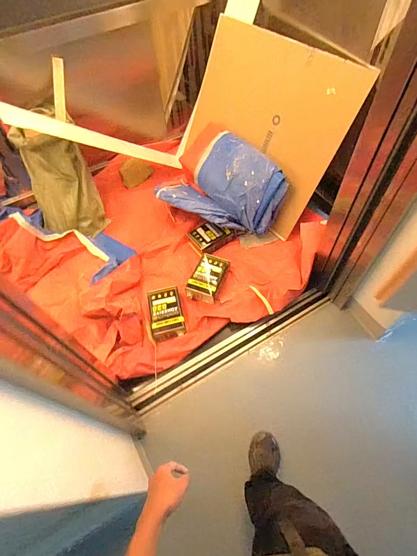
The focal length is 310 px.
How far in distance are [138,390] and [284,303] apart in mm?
796

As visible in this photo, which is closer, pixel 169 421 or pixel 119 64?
pixel 169 421

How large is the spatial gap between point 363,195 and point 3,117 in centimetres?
166.3

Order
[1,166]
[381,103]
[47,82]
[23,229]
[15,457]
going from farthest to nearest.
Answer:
1. [1,166]
2. [47,82]
3. [23,229]
4. [381,103]
5. [15,457]

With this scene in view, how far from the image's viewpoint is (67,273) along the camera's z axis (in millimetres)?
1679

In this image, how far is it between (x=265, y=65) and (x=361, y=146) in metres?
0.978

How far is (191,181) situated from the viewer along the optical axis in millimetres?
1938

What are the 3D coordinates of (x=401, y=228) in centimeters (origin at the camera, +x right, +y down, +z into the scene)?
(68.4, -17.7, 110.3)

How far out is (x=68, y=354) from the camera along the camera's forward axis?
84.8 cm

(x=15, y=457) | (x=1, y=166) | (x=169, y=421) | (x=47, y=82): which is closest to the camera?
(x=15, y=457)

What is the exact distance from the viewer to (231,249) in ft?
5.893

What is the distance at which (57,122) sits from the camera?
1649mm

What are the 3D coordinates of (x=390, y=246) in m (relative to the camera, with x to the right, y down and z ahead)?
(0.697, -0.120, 1.188)

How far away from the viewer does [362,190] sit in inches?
43.57

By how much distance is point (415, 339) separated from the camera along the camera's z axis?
1388 millimetres

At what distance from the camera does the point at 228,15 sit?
1706mm

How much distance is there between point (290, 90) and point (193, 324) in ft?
4.292

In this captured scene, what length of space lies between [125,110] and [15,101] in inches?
25.54

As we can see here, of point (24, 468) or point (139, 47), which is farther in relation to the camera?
point (139, 47)

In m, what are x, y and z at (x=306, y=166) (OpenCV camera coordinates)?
(0.540, -0.613, 1.712)

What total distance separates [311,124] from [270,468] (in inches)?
62.93

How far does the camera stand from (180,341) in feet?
4.863

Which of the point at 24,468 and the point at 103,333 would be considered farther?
the point at 103,333
